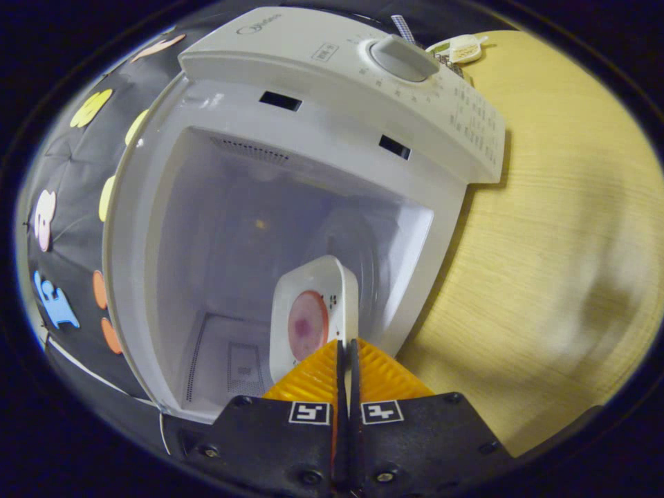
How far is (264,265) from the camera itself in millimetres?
424

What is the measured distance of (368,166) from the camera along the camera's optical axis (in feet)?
0.432

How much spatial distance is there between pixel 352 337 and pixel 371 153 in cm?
13.6

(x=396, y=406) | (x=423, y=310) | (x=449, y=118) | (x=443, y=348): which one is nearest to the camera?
(x=396, y=406)

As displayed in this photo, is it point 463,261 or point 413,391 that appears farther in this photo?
point 463,261

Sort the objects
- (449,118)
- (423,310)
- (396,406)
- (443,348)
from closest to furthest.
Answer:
(396,406)
(449,118)
(443,348)
(423,310)

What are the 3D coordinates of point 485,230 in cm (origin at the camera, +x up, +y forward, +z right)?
(1.8, 14.7, 12.4)

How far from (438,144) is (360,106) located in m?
0.060

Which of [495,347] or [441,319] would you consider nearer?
[495,347]

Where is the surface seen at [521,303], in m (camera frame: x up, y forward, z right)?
(-0.041, 0.102, 0.127)

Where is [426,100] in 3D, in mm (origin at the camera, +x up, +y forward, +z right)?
(101, 93, 55)

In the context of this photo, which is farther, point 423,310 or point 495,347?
point 423,310

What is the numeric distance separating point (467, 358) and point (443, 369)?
2.7 centimetres

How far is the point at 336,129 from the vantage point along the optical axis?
0.384 ft

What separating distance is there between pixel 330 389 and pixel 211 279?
1.284 ft

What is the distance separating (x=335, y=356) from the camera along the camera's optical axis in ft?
0.363

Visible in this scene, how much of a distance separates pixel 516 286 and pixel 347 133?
162mm

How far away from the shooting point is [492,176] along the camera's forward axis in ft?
0.432

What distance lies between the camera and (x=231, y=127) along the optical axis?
98mm

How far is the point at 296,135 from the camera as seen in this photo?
11.2 centimetres

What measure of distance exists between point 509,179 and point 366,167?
0.126 metres

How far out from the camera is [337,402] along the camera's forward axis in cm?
6.8

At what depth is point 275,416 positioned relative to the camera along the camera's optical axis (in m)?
0.051
